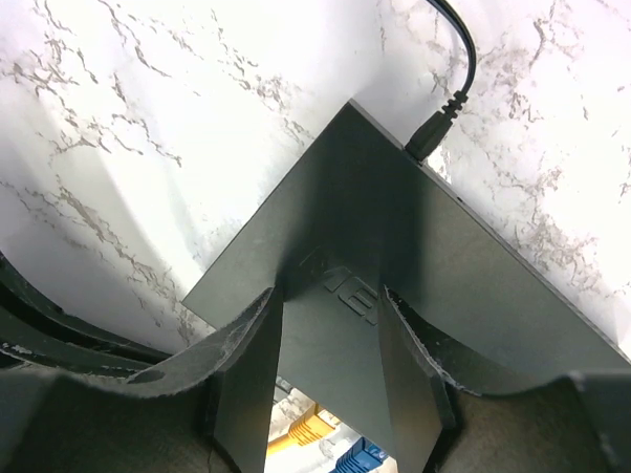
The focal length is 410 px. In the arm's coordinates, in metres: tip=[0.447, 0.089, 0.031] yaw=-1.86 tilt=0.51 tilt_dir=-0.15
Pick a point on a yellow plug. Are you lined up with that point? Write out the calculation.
Yellow plug: at (316, 424)
Spot straight below the gripper: (329, 293)
Error right in the picture ≈ -0.007 m
Error up in the picture ≈ -0.073 m
Picture right, in the arm's axes = (cos(yaw), sin(yaw)) = (cos(-1.86), sin(-1.86)) = (-0.285, -0.958)
Picture up, in the arm's axes = (-sin(yaw), cos(yaw)) = (0.958, -0.285)
Move = error right × picture right + error up × picture up = -0.007 × (-0.285, -0.958) + (-0.073) × (0.958, -0.285) = (-0.068, 0.028) m
Goal = tip + move = (0.447, 0.089) + (-0.068, 0.028) = (0.379, 0.117) m
Distance to move = √((-0.068)² + 0.028²) = 0.074 m
Lined up (within 0.02 m)? 0.074 ≥ 0.02, so no
